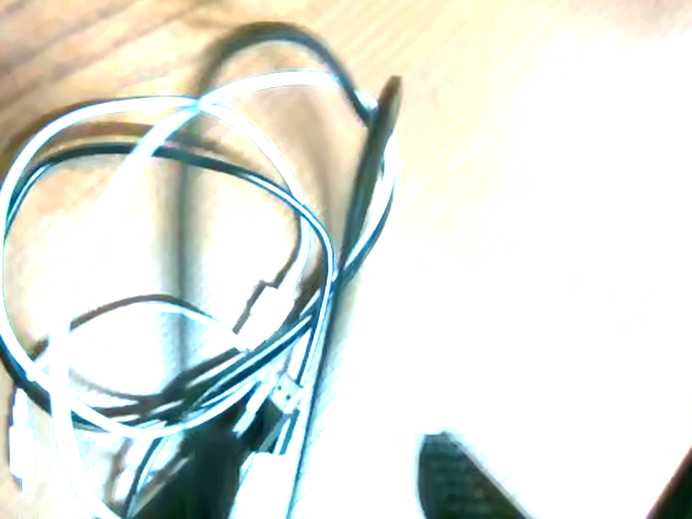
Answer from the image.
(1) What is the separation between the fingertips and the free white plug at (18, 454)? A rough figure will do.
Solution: about 16 centimetres
